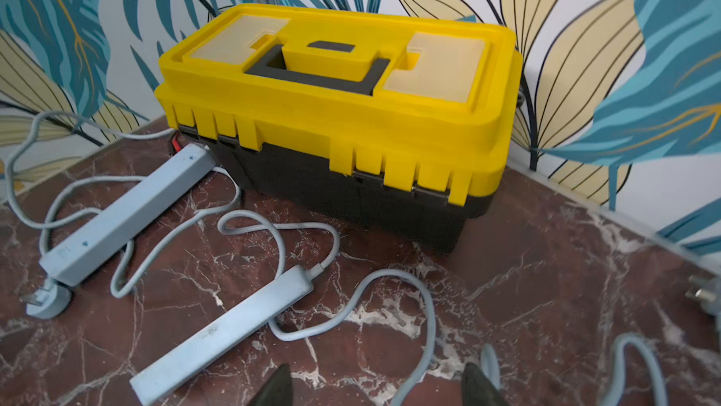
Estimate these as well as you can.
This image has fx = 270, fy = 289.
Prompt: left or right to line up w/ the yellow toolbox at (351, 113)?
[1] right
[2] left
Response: 2

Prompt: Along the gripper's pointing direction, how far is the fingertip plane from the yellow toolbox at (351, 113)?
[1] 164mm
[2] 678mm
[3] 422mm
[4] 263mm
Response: 1

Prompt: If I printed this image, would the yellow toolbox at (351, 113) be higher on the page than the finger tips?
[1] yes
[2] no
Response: 1

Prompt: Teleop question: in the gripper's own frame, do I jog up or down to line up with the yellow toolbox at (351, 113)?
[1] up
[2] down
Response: 1

